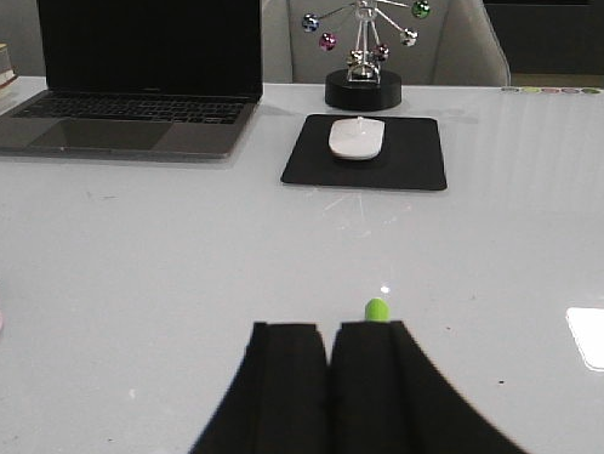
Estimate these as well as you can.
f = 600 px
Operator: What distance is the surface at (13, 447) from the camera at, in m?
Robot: 0.318 m
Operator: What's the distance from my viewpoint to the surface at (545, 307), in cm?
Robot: 40.9 cm
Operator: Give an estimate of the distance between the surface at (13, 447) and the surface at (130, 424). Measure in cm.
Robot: 5.8 cm
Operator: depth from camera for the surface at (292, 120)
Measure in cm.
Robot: 75.2 cm
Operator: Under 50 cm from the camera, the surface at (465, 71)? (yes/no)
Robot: no
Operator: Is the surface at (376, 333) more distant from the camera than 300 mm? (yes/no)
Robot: no
